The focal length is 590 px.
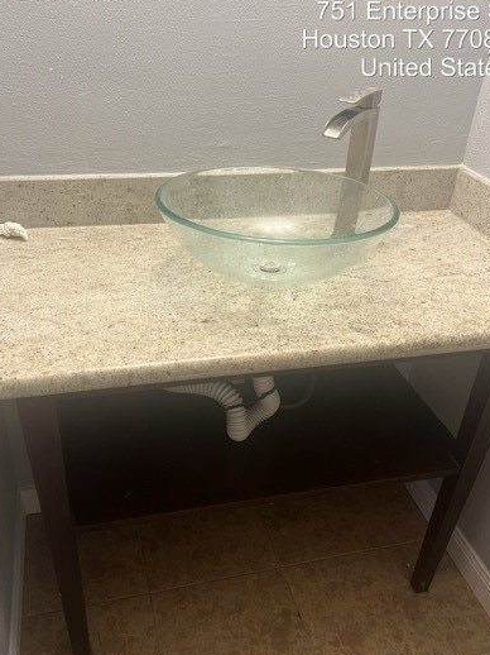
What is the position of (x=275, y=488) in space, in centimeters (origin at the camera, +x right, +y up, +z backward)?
(6, -31, -111)

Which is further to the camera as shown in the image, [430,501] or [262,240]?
[430,501]

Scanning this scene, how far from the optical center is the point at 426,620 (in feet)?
4.47

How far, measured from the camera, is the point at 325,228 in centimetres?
120

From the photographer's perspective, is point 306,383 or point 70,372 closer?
point 70,372

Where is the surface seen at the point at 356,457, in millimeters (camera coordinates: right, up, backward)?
(229, -266, -1196)

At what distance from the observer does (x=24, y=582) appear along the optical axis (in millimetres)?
1365

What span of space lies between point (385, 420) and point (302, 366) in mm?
529

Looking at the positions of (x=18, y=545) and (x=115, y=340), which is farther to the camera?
(x=18, y=545)

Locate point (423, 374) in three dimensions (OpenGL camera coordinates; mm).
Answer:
(469, -125, -1541)

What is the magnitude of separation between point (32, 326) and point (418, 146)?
2.96 feet

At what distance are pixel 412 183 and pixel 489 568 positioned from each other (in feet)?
2.98

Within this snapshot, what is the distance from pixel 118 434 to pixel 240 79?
2.41ft

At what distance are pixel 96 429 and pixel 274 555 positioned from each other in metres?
0.61

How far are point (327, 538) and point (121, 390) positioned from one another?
3.09ft

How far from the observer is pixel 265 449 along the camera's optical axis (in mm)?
1190

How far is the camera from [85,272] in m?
1.01

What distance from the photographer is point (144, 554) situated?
1454 millimetres

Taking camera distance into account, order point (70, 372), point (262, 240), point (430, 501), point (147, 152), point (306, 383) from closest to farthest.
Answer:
point (70, 372) → point (262, 240) → point (147, 152) → point (306, 383) → point (430, 501)

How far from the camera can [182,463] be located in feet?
3.74

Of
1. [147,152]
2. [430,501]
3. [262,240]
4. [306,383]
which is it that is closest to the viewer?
[262,240]

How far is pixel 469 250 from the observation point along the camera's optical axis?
1.18 m

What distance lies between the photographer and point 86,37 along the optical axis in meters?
1.02
